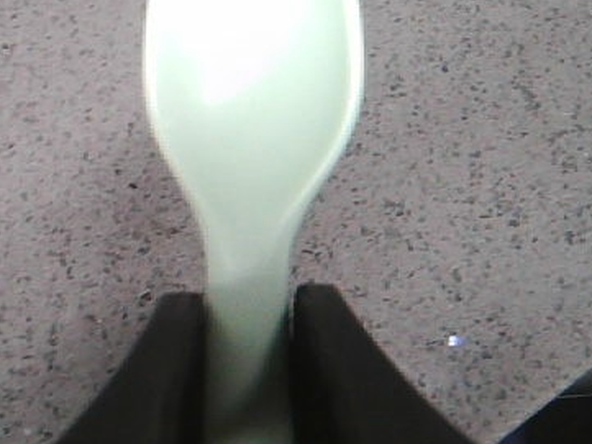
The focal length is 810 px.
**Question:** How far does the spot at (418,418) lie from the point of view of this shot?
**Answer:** It's roughly 87 mm from the lens.

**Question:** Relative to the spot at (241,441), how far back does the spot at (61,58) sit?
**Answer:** 172 mm, approximately.

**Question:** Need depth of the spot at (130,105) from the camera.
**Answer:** The depth is 283 mm.

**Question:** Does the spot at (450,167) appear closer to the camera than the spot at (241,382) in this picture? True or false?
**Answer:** False.

